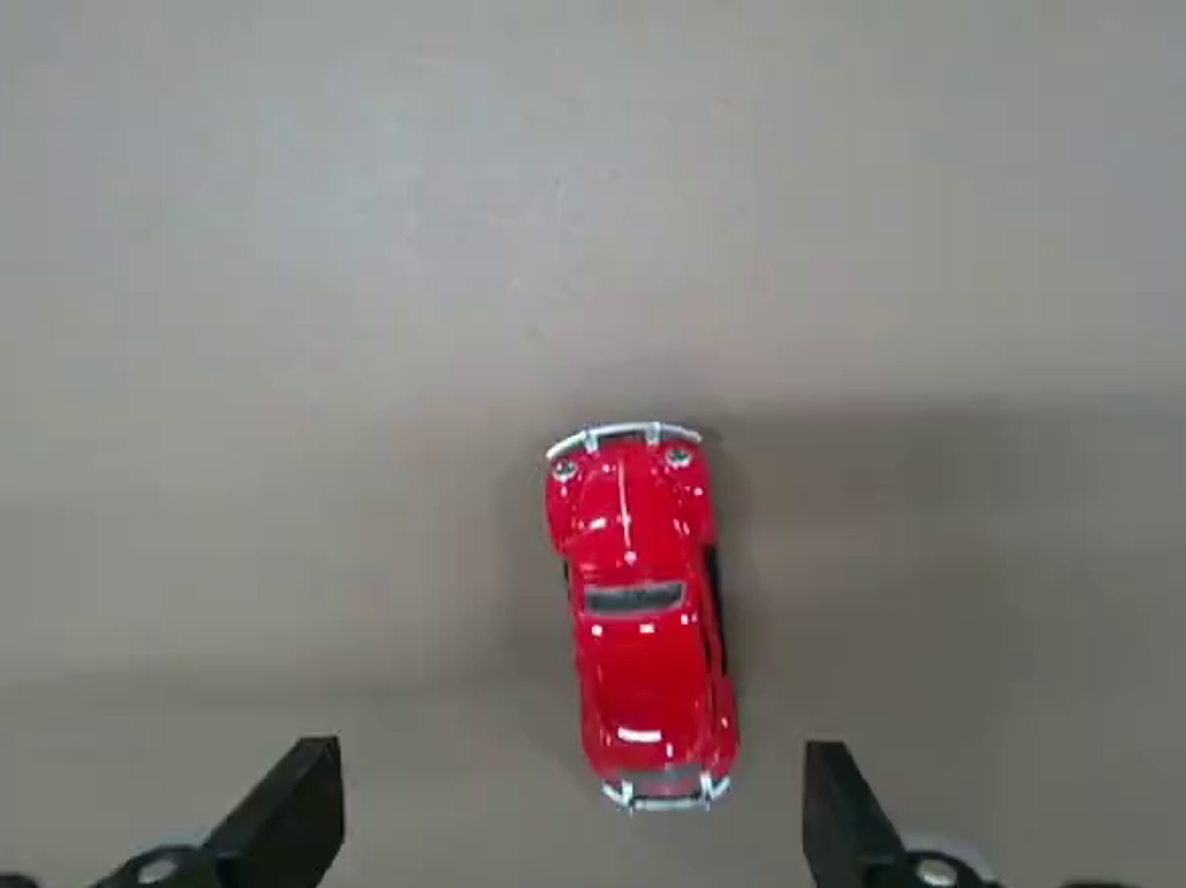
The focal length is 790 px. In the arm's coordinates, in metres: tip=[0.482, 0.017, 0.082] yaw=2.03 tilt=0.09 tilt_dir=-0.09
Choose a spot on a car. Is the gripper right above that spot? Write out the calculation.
Car: at (639, 613)
Going straight down, the gripper lands at: (600, 655)
Error right in the picture ≈ 0.010 m
Error up in the picture ≈ 0.012 m
Picture right, in the arm's axes = (cos(yaw), sin(yaw)) = (cos(2.03), sin(2.03)) = (-0.443, 0.896)
Picture up, in the arm's axes = (-sin(yaw), cos(yaw)) = (-0.896, -0.443)
Move = error right · picture right + error up · picture up = 0.010 · (-0.443, 0.896) + 0.012 · (-0.896, -0.443) = (-0.015, 0.004) m
Target = tip + move = (0.482, 0.017) + (-0.015, 0.004) = (0.467, 0.021) m
Distance to move = √((-0.015)² + 0.004²) = 0.016 m
Lined up (within 0.02 m)? 0.016 < 0.02, so yes
